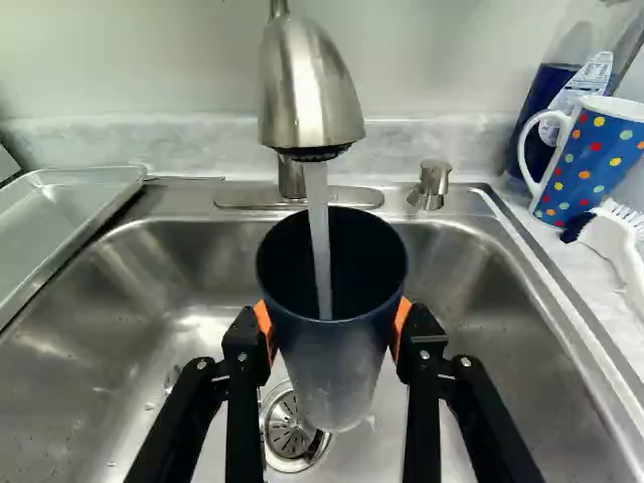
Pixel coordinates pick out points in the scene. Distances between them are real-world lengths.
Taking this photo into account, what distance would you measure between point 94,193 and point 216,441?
17.40 inches

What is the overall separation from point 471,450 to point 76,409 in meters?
0.43

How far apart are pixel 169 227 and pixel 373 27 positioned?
39.7 cm

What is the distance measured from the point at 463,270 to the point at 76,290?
1.653 ft

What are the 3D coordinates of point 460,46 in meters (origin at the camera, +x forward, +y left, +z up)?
(0.325, -0.179, 0.284)

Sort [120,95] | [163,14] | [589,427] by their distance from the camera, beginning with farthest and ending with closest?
[120,95] > [163,14] > [589,427]

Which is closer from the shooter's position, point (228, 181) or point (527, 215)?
point (527, 215)

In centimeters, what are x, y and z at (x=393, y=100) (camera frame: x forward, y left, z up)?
(37.4, -9.9, 23.8)

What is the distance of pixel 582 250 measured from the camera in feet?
0.97

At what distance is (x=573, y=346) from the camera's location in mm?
216

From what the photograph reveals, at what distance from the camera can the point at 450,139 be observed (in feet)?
1.26

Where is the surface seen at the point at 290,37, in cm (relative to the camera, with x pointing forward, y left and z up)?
(10.6, 1.8, 9.6)

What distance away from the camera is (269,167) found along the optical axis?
1.377ft

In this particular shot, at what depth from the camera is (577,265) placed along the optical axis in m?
0.28

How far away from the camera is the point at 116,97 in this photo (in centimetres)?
37.3

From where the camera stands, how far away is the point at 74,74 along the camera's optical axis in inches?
13.76

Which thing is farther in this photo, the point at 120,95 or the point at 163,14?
the point at 120,95

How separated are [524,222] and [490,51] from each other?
24.4 cm

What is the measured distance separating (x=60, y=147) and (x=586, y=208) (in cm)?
79.7

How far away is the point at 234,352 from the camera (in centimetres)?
12.1

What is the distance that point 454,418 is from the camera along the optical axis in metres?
0.35

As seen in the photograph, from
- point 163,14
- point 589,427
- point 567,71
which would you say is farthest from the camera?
point 163,14

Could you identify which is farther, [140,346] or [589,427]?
[140,346]
